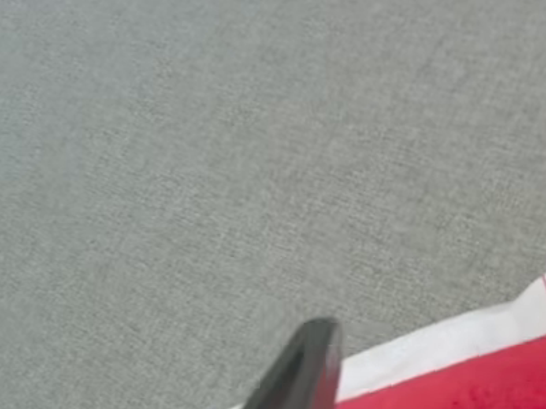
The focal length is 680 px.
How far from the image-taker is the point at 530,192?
198 millimetres

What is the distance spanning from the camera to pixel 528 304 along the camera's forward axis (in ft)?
0.572

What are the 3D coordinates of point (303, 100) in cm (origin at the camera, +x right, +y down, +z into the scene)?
(1.2, -4.0, 27.5)

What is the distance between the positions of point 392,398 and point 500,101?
104 millimetres

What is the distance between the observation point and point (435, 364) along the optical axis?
182 mm

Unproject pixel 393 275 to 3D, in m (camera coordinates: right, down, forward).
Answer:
(0.038, 0.022, 0.217)

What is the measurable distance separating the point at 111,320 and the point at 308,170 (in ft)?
0.337

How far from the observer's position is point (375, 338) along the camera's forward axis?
0.694ft

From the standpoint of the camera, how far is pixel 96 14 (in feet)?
1.285

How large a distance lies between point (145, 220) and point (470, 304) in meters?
0.154

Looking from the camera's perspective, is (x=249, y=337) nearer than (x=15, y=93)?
Yes

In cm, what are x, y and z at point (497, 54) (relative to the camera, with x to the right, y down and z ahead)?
(7.5, -5.2, 22.8)

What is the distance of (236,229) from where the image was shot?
0.270 m

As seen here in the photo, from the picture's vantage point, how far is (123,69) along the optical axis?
35.6 cm

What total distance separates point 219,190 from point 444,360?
13.1cm

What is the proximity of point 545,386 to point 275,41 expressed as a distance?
19.0 cm

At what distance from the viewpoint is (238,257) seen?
0.863 feet

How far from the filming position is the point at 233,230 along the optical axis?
0.887ft

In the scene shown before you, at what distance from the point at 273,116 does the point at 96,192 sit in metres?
0.095
